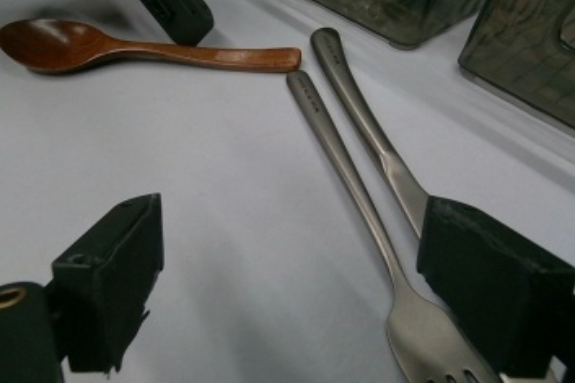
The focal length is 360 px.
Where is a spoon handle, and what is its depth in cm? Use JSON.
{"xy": [251, 61], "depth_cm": 20.0}
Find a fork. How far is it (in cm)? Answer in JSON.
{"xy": [437, 356], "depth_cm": 10.4}
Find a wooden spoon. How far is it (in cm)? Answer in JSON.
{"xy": [57, 46], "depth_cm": 21.8}
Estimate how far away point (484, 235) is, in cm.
7.3
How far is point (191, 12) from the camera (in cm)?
20.0
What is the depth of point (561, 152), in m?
0.15
